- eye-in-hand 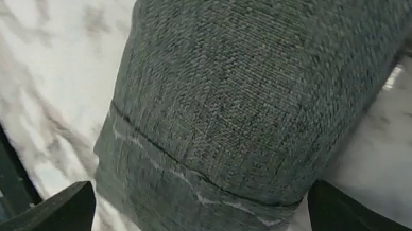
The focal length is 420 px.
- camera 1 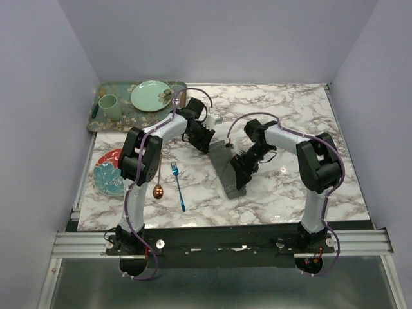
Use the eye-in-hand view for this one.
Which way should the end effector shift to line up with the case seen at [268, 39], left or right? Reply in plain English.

Right, as far as I can tell.

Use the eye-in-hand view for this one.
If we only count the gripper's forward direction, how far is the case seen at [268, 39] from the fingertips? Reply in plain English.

About 0.010 m, forward only.

